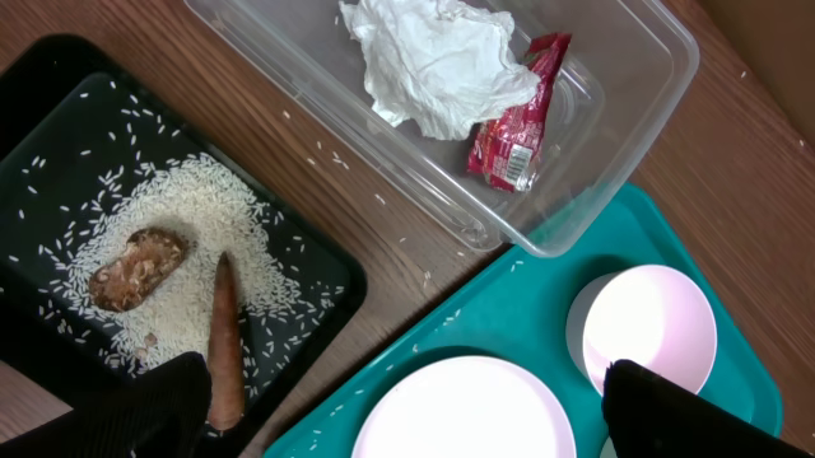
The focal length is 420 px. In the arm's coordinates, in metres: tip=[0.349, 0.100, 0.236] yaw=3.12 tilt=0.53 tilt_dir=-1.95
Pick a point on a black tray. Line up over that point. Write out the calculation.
Black tray: pixel (52, 122)
Going straight down, the gripper lands at: (347, 282)
Offset right in the picture ≈ -0.210 m
Offset up in the picture ≈ 0.116 m
Picture right, in the arm's axes = (cos(yaw), sin(yaw)) = (cos(3.12), sin(3.12)) = (-1.000, 0.022)
Picture up, in the arm's axes = (-sin(yaw), cos(yaw)) = (-0.022, -1.000)
Move = offset right · picture right + offset up · picture up = -0.210 · (-1.000, 0.022) + 0.116 · (-0.022, -1.000) = (0.207, -0.121) m
Target = tip + move = (0.349, 0.100) + (0.207, -0.121) = (0.556, -0.021) m
Length of the move = √(0.207² + (-0.121)²) = 0.240 m
Lined up before moving (within 0.02 m)? 0.240 ≥ 0.02, so no
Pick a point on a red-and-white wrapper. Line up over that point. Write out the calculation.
Red-and-white wrapper: pixel (504, 150)
Going straight down, the gripper lands at: (347, 282)
Offset right in the picture ≈ 0.124 m
Offset up in the picture ≈ 0.107 m
Picture right, in the arm's axes = (cos(yaw), sin(yaw)) = (cos(3.12), sin(3.12)) = (-1.000, 0.022)
Picture up, in the arm's axes = (-sin(yaw), cos(yaw)) = (-0.022, -1.000)
Move = offset right · picture right + offset up · picture up = 0.124 · (-1.000, 0.022) + 0.107 · (-0.022, -1.000) = (-0.126, -0.104) m
Target = tip + move = (0.349, 0.100) + (-0.126, -0.104) = (0.223, -0.004) m
Length of the move = √((-0.126)² + (-0.104)²) = 0.163 m
Lined up before moving (within 0.02 m)? 0.163 ≥ 0.02, so no
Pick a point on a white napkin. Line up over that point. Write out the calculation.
White napkin: pixel (446, 76)
Going straight down, the gripper lands at: (347, 282)
Offset right in the picture ≈ 0.068 m
Offset up in the picture ≈ 0.153 m
Picture right, in the arm's axes = (cos(yaw), sin(yaw)) = (cos(3.12), sin(3.12)) = (-1.000, 0.022)
Picture up, in the arm's axes = (-sin(yaw), cos(yaw)) = (-0.022, -1.000)
Move = offset right · picture right + offset up · picture up = 0.068 · (-1.000, 0.022) + 0.153 · (-0.022, -1.000) = (-0.071, -0.152) m
Target = tip + move = (0.349, 0.100) + (-0.071, -0.152) = (0.278, -0.052) m
Length of the move = √((-0.071)² + (-0.152)²) = 0.168 m
Lined up before moving (within 0.02 m)? 0.168 ≥ 0.02, so no
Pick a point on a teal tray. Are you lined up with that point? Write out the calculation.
Teal tray: pixel (499, 319)
Going straight down, the gripper lands at: (347, 282)
Offset right in the picture ≈ 0.130 m
Offset up in the picture ≈ -0.033 m
Picture right, in the arm's axes = (cos(yaw), sin(yaw)) = (cos(3.12), sin(3.12)) = (-1.000, 0.022)
Picture up, in the arm's axes = (-sin(yaw), cos(yaw)) = (-0.022, -1.000)
Move = offset right · picture right + offset up · picture up = 0.130 · (-1.000, 0.022) + (-0.033) · (-0.022, -1.000) = (-0.129, 0.036) m
Target = tip + move = (0.349, 0.100) + (-0.129, 0.036) = (0.220, 0.136) m
Length of the move = √((-0.129)² + 0.036²) = 0.134 m
Lined up (within 0.02 m)? 0.134 ≥ 0.02, so no
